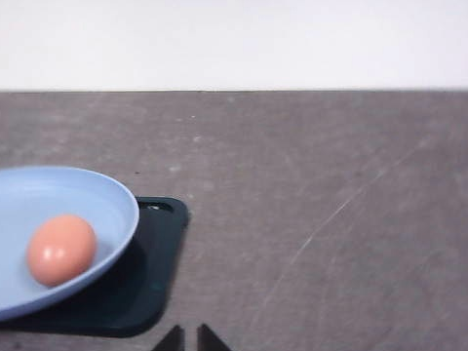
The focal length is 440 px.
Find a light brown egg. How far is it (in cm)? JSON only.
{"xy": [61, 247], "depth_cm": 28.8}
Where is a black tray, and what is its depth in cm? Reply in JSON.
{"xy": [123, 303], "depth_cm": 29.4}
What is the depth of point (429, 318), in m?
0.281
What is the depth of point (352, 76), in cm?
66.7
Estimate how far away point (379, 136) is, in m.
0.524
